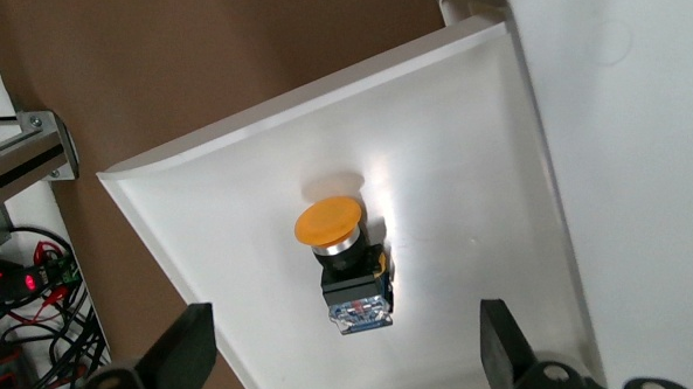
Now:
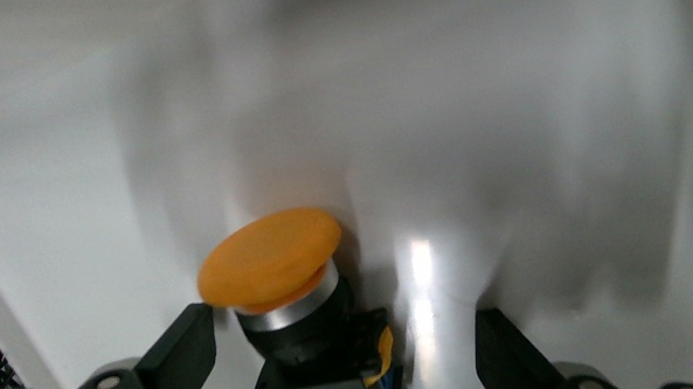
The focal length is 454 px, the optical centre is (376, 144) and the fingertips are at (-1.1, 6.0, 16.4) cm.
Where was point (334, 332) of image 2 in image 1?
[359, 255]
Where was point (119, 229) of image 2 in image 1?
[235, 209]
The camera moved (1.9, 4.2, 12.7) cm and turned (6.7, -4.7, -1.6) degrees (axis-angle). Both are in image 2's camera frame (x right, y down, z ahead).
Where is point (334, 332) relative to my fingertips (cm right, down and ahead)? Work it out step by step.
Same point in image 1: (359, 255)
Lens distortion: small
Corrected for the turn = (359, 255) rotated by (-6.7, 4.7, 1.6) degrees = (392, 313)
Disparity in x = 392 - 334 = 58 px
Pixels from centre = 392 - 376 = 16 px
Depth = (focal length × move right - pixels from centre × move ahead) / disparity = (454 × 1.9 - 16 × 12.7) / 58 = (862.6 - 203.2) / 58 = 659.4 / 58 = 11.4 cm
Right of the camera = (x - centre x) × depth / focal length = (334 - 376) × 11.4 / 454 = -1.1 cm
Down from the camera = (y - centre y) × depth / focal length = (332 - 144) × 11.4 / 454 = 4.7 cm
Offset = (right, down, depth) - fingertips = (-1.1, 4.7, 11.4) - (-1.1, 6.0, 16.4) = (0.0, -1.3, -5.0) cm
Would the fingertips close on that exact spot? maybe
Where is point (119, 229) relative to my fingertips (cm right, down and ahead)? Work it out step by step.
Same point in image 1: (235, 209)
Lens distortion: small
Corrected for the turn = (235, 209) rotated by (-6.7, 4.7, 1.6) degrees = (270, 259)
Disparity in x = 270 - 119 = 151 px
Pixels from centre = 270 - 376 = -106 px
Depth = (focal length × move right - pixels from centre × move ahead) / disparity = (454 × 1.9 - (-106) × 12.7) / 151 = (862.6 - (-1346.2)) / 151 = 2208.8 / 151 = 14.6 cm
Right of the camera ≈ -8.4 cm
Down from the camera ≈ 2.8 cm
Offset = (right, down, depth) - fingertips = (-8.4, 2.8, 14.6) - (-1.1, 6.0, 16.4) = (-7.3, -3.2, -1.8) cm
Would the fingertips close on that exact spot? no
